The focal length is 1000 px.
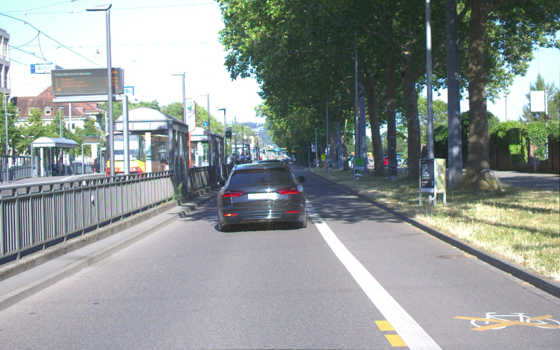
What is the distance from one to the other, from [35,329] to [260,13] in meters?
36.2

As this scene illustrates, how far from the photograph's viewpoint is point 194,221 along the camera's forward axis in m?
26.4

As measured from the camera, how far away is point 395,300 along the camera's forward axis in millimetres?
10714

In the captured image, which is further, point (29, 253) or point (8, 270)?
point (29, 253)

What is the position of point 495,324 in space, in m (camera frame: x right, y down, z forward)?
(2.01, 1.41, 9.22)

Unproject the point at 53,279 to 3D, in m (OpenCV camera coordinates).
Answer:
(-2.76, 1.32, 12.27)

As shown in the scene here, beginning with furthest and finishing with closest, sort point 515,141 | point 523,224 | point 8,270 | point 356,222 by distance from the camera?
point 515,141 > point 356,222 > point 523,224 > point 8,270

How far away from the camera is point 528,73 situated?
61344 millimetres

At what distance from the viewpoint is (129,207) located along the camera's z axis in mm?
21520

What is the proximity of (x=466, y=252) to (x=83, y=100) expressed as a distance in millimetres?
11328

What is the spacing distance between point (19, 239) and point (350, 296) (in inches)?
177

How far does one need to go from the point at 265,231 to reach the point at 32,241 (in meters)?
8.08

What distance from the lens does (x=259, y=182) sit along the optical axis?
19977 millimetres

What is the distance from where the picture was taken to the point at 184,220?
2651 cm

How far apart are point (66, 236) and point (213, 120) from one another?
36507 millimetres

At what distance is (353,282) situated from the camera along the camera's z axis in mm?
12290

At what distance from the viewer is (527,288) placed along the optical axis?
1160 centimetres

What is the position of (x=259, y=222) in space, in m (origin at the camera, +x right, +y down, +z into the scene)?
(-0.37, 1.00, 19.77)

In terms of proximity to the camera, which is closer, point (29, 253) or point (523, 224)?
point (29, 253)

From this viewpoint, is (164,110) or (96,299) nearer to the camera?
(96,299)

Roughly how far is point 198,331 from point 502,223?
12.0 metres

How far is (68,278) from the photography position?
12.7 metres

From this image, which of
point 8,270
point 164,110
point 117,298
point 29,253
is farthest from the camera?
point 164,110
